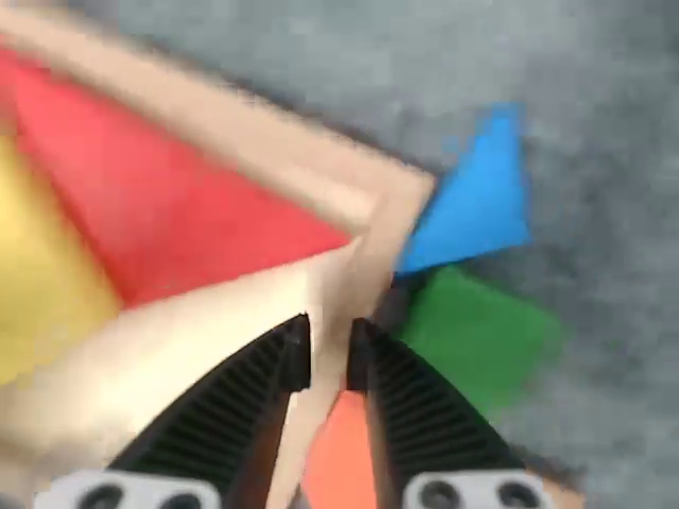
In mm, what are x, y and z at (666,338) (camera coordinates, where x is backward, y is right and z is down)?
(-130, 90, 25)

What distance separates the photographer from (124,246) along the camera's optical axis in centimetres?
12.5

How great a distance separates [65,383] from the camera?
0.137m

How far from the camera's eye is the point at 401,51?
0.114 metres

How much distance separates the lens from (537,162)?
0.120m

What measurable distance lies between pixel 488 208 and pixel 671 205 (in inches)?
1.92

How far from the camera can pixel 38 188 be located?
0.121 meters

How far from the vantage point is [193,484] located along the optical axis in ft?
0.234

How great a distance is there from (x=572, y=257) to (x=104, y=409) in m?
0.135

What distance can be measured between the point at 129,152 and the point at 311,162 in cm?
4.6

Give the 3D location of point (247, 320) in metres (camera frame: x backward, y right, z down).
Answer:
(-0.129, -0.023, 0.020)

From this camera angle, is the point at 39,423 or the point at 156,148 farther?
the point at 39,423

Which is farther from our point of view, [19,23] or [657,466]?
[657,466]

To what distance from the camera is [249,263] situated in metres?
0.124

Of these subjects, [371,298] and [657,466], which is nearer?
[371,298]

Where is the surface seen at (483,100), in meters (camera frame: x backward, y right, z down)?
(-0.116, 0.036, -0.036)

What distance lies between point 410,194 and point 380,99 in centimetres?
2.5

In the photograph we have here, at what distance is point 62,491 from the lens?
0.069 m

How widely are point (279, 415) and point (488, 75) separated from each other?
0.092m

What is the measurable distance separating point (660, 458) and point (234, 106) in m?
0.153

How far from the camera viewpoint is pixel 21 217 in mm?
118
